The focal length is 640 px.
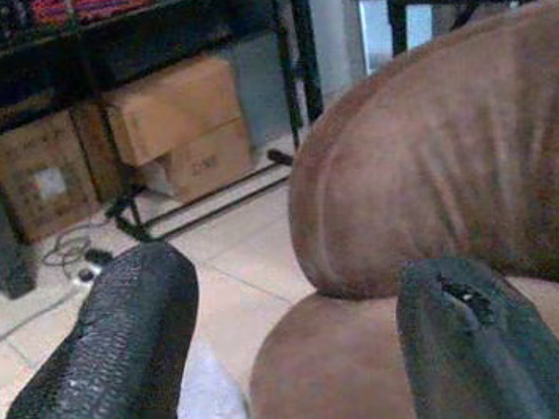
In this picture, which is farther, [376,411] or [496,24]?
[496,24]

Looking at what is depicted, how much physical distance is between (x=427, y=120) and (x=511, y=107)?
107 millimetres

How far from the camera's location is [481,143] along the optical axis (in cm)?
87.0

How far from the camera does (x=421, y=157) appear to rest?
87.6 cm

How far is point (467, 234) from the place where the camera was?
89.8 centimetres

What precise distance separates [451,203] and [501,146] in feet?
0.322

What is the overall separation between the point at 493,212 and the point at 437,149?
0.116m

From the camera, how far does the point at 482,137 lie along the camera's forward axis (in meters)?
0.869

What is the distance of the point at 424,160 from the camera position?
0.876 m

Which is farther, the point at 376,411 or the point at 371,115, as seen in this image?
the point at 371,115

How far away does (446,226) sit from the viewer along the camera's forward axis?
2.933 ft

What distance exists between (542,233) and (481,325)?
33.62 inches

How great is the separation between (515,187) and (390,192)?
165 mm

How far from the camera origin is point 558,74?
2.725 ft

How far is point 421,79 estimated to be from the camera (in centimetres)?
88.5

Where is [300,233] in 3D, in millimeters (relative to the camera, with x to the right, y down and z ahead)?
(29, 35, 902)

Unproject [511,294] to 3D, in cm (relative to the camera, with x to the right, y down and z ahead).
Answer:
(3.0, 1.1, 8.5)

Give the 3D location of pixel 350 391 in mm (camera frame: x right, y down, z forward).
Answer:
(81, 208, 720)

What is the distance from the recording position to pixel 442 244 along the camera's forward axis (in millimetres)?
902

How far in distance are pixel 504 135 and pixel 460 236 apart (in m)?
0.147
